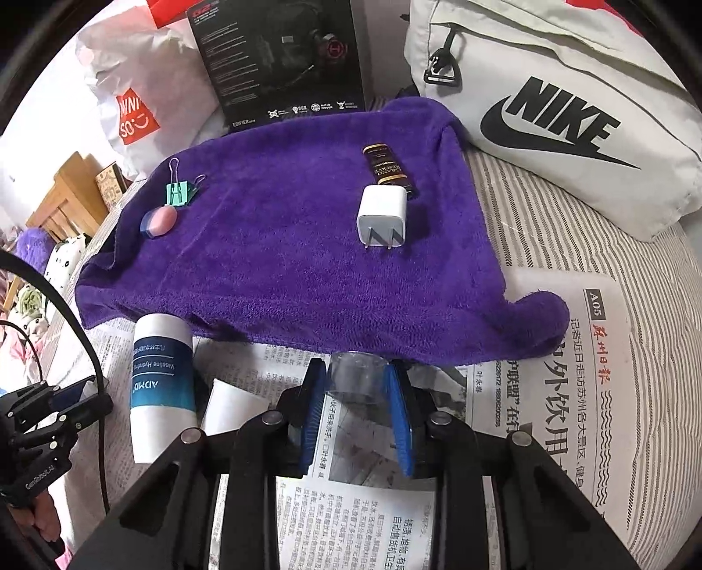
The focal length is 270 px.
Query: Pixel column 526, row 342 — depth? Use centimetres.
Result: ~10.0cm
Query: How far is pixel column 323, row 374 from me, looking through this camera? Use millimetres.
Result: ~112mm
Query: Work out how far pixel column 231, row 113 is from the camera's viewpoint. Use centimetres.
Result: ~29.8cm
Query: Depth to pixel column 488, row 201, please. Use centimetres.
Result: ~18.3cm
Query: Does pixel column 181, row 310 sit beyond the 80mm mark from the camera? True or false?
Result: true
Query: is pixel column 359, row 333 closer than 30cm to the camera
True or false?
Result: true
